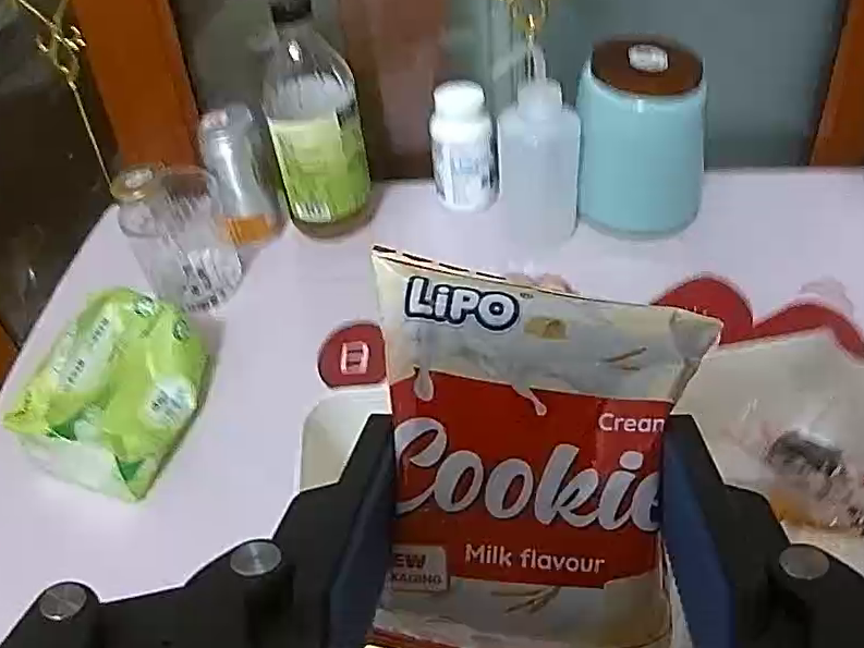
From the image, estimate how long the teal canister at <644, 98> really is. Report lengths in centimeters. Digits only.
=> 15.5
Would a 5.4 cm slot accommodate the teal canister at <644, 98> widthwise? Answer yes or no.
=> No.
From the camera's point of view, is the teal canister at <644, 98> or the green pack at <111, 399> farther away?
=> teal canister
